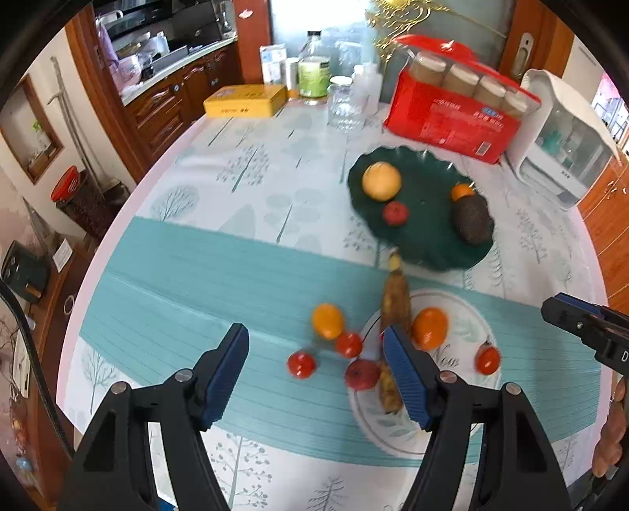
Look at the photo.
Report the depth value at the browned banana at 395,303.
232 millimetres

In this image, which is closer: the yellow tin at 244,101 or the small red fruit at 395,213?
the small red fruit

From the camera, how far is the yellow fruit at 381,182?
302 millimetres

How much deeper does the green-labelled bottle at 313,71 sit in the image than the dark green plate at 429,252?
120 millimetres

What's the depth to the avocado at 472,220?
272 millimetres

I want to know how far the spot at 351,142 is from the camera.
417 millimetres

Check: the spot at 368,397 nearer than 400 millimetres to camera? Write 1 for yes and 0 for no.
1

Next: the spot at 444,205 or the spot at 466,278, which is closer to the camera?
the spot at 466,278

